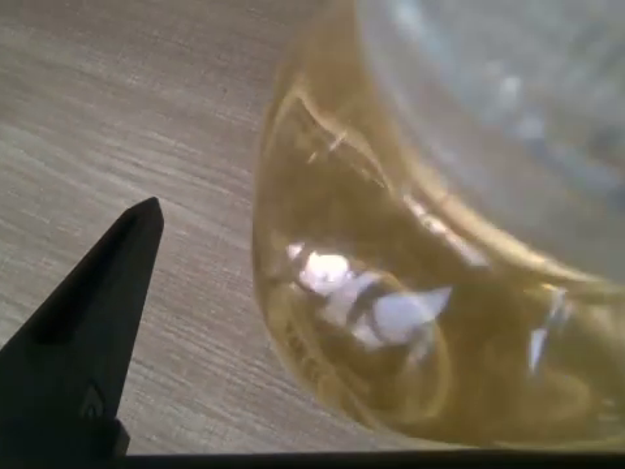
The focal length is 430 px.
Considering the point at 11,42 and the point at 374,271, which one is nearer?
the point at 374,271

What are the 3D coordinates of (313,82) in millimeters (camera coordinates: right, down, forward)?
(0, -77, 216)

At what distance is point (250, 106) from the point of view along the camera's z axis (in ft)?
0.72

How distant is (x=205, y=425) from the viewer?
0.17 meters

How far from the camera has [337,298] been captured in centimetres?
17.2

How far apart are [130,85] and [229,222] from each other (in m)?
0.10

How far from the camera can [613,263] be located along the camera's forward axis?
0.19 meters

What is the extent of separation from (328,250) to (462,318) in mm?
60

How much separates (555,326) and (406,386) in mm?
67

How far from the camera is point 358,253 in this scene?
0.18 metres

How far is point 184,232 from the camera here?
199mm

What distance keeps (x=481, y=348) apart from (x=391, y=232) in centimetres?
5.8

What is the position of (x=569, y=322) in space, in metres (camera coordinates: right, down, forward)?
(0.104, 0.036, 0.177)

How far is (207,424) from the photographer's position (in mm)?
175

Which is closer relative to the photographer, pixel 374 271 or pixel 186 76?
pixel 374 271

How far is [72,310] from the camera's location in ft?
0.27

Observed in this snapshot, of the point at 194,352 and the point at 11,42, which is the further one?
the point at 11,42

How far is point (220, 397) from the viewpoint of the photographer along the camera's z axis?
0.586ft

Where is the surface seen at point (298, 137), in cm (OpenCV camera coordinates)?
(-0.7, -4.6, 20.2)

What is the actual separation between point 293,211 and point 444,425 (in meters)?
0.10

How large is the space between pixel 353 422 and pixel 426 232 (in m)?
0.09
